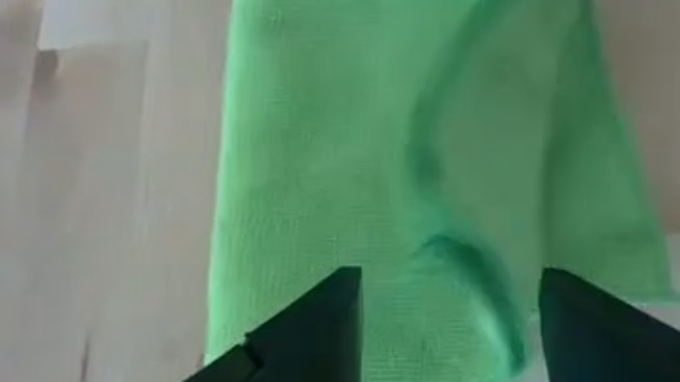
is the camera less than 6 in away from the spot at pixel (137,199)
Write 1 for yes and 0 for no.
0
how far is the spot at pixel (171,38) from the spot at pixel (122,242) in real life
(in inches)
3 in
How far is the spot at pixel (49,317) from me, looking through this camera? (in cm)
21 cm
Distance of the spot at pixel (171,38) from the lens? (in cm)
24 cm
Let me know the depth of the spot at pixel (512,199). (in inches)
7 in
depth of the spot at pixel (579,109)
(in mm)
206 mm
